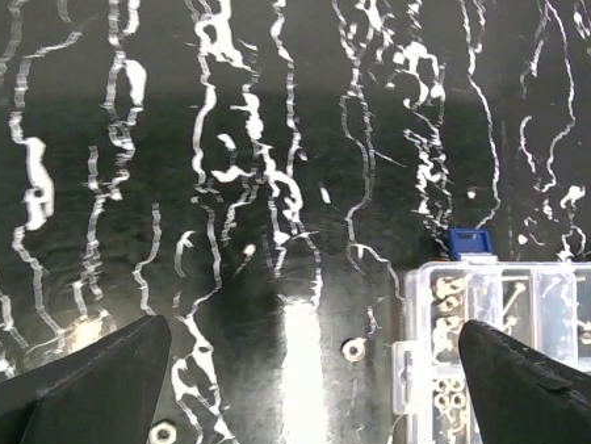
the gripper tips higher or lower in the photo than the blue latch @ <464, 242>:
Lower
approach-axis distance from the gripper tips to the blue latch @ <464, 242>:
14 centimeters
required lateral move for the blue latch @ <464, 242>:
Right
